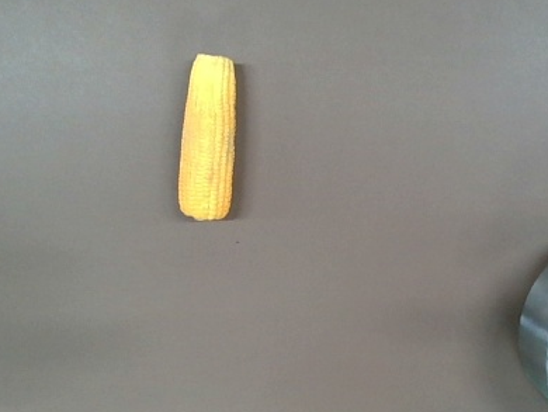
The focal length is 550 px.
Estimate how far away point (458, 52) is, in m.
0.526
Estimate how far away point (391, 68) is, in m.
0.529
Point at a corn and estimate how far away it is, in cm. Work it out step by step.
Location: (207, 135)
Edge pixels: (203, 220), (213, 57)
Apparent span = √((213 − 203)² + (220 − 57)²) = 163 px
Real span ≈ 15.3 cm
Depth = focal length × real span / apparent span = 550 × 15.3 / 163 = 51.6 cm
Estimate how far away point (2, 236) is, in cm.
57.1
